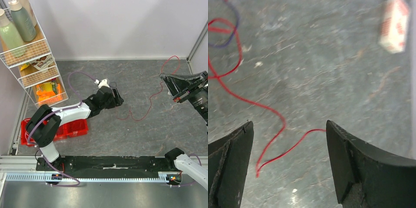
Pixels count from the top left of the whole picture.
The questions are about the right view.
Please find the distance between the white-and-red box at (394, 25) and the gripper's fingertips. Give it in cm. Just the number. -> 38.0
